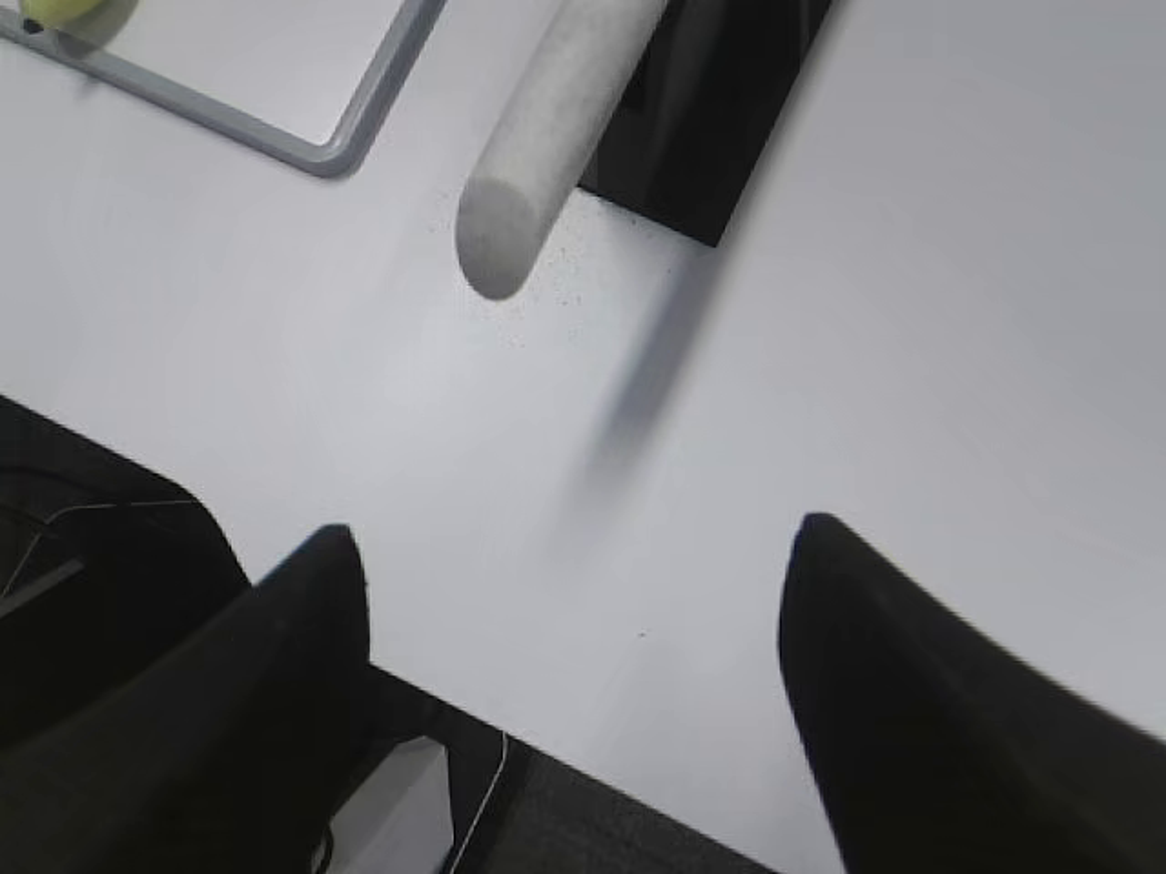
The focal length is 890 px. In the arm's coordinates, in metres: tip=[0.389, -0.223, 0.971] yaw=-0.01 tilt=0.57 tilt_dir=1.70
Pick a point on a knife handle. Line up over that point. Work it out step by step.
Knife handle: pixel (547, 146)
Where the gripper would land: (617, 552)
Gap right in the picture ≈ -0.009 m
Gap up in the picture ≈ 0.085 m
Picture right, in the arm's axes = (cos(yaw), sin(yaw)) = (cos(-0.01), sin(-0.01)) = (1.000, -0.010)
Picture up, in the arm's axes = (-sin(yaw), cos(yaw)) = (0.010, 1.000)
Move = gap right × picture right + gap up × picture up = -0.009 × (1.000, -0.010) + 0.085 × (0.010, 1.000) = (-0.008, 0.085) m
Goal = tip + move = (0.389, -0.223) + (-0.008, 0.085) = (0.381, -0.138) m
Length of the move = √((-0.008)² + 0.085²) = 0.085 m
Already lined up (within 0.02 m)? 0.085 ≥ 0.02, so no
